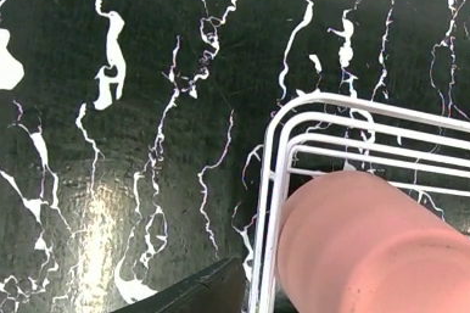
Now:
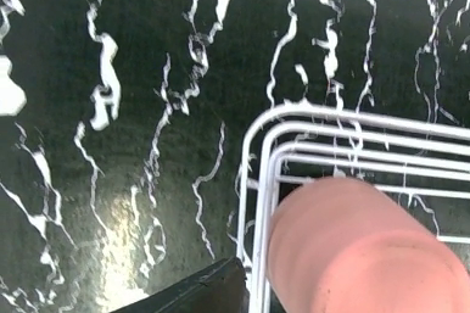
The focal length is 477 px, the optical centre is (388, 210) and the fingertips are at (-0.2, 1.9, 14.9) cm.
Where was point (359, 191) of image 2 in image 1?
[375, 187]
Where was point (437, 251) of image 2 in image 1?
out of view
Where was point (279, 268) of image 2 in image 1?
[292, 264]
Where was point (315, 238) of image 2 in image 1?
[340, 234]
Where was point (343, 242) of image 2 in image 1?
[374, 240]
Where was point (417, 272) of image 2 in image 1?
[449, 274]
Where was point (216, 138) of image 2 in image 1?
[224, 125]
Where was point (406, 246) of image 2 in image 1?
[439, 246]
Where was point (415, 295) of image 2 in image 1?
[447, 297]
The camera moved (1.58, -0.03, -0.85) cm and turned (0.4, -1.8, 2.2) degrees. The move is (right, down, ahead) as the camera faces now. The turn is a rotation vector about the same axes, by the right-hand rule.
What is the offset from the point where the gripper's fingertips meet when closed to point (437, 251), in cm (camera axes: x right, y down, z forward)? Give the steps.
In image 1: out of view, so can't triangulate
Estimated depth ≈ 16.4 cm
Right of the camera = (x - centre x) × depth / focal length = (437 - 388) × 16.4 / 477 = 1.7 cm
Down from the camera = (y - centre y) × depth / focal length = (251 - 210) × 16.4 / 477 = 1.4 cm
From the fingertips = (right, down, depth) - fingertips = (1.7, 1.4, 16.4) - (-0.2, 1.9, 14.9) = (1.9, -0.5, 1.5) cm
Is that point where the fingertips would close? maybe
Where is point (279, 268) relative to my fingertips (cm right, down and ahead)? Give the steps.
In image 1: (292, 264)
Lens distortion: small
Corrected for the turn = (292, 264) rotated by (-0.4, 1.8, -2.2) degrees = (310, 270)
Shift in x = 310 - 279 = 31 px
Pixels from centre = 310 - 388 = -78 px
Depth = (focal length × move right - pixels from centre × move ahead) / shift = (477 × 1.58 - (-78) × (-0.85)) / 31 = (753.66 - 66.3) / 31 = 687.36 / 31 = 22.2 cm
Right of the camera = (x - centre x) × depth / focal length = (279 - 388) × 22.2 / 477 = -5.1 cm
Down from the camera = (y - centre y) × depth / focal length = (268 - 210) × 22.2 / 477 = 2.7 cm
From the fingertips = (right, down, depth) - fingertips = (-5.1, 2.7, 22.2) - (-0.2, 1.9, 14.9) = (-4.9, 0.8, 7.3) cm
Is that point where the fingertips would close? no
